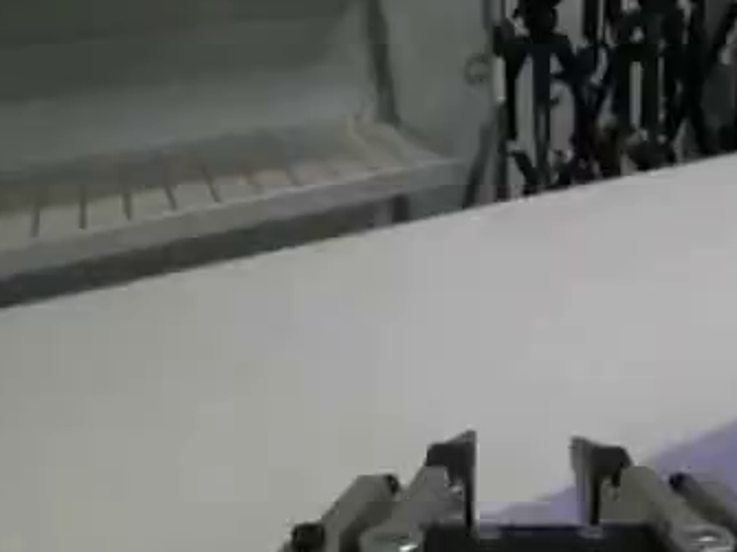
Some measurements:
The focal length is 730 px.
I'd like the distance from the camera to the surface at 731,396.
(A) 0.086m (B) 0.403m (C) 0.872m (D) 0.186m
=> B
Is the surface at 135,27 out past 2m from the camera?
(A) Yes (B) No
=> B
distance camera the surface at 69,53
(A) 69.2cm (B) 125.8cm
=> B
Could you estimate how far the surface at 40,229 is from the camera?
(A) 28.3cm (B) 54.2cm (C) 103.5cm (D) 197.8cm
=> C
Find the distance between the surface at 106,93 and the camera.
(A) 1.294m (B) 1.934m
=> A
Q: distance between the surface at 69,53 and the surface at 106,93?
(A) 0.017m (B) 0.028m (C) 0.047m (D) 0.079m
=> D
